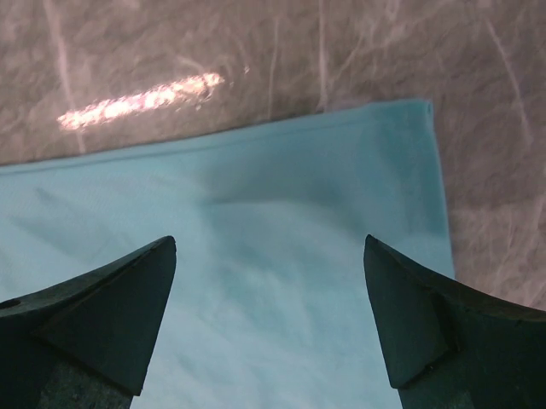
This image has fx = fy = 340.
Prompt: Tell me the along-axis distance from the gripper's tips to the teal cloth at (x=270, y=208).
Response: 25 mm

